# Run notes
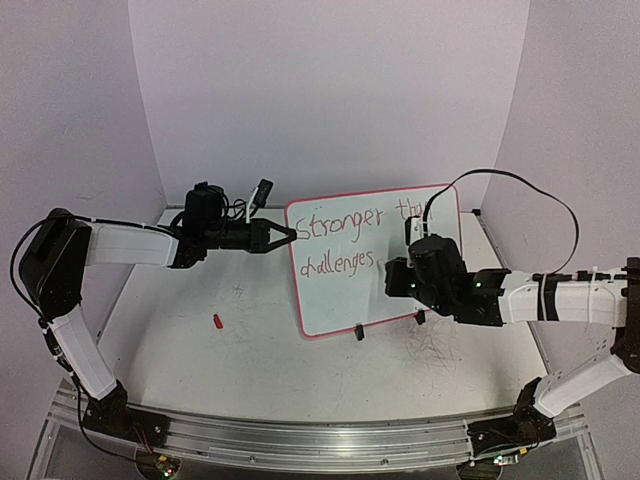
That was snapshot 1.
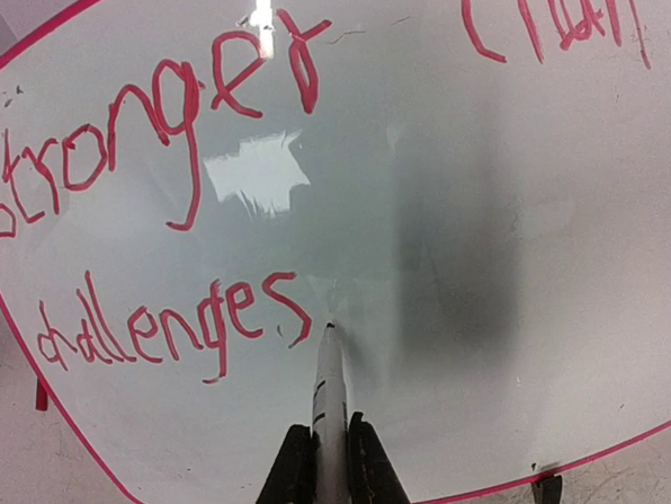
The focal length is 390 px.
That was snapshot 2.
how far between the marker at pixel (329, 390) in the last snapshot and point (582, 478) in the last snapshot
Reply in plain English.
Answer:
Just about 21.8 cm.
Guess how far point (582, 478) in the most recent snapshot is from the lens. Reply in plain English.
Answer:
Maybe 19.3 cm.
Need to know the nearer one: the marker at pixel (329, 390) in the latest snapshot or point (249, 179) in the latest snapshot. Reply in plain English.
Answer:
That's the marker at pixel (329, 390) in the latest snapshot.
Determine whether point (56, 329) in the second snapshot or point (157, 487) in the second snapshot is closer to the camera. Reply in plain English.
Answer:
Should be point (56, 329) in the second snapshot.
